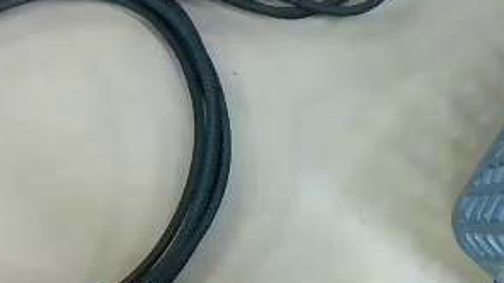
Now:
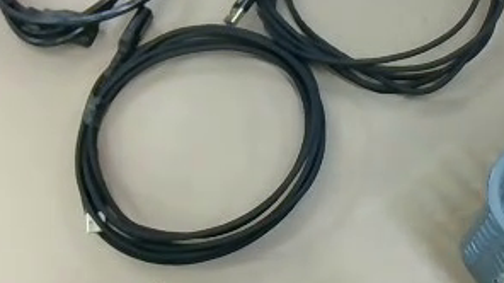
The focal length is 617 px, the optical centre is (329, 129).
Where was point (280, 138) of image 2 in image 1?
[158, 122]
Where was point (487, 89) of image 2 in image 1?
out of view
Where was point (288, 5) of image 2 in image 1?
out of view
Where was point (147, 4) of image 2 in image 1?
out of view
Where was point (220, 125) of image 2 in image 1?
[59, 123]
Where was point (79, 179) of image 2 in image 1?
out of view
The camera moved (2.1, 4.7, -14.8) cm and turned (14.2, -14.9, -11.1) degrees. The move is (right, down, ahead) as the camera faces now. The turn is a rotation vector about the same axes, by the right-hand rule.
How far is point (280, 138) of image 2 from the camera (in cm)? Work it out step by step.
Same point in image 1: (158, 122)
Lens distortion: small
Corrected for the turn = (158, 122) rotated by (-14.2, 14.9, 11.1) degrees = (310, 258)
Disparity in y = 258 - 138 = 120 px
Pixels from centre = 258 - 129 = 129 px
Depth = (focal length * move down - pixels from centre * move ahead) / disparity = (617 * 4.7 - 129 * (-14.8)) / 120 = (2899.9 - (-1909.2)) / 120 = 4809.1 / 120 = 40.1 cm
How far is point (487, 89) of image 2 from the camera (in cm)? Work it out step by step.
Same point in image 1: out of view, so can't triangulate
Depth ~ 41.2 cm
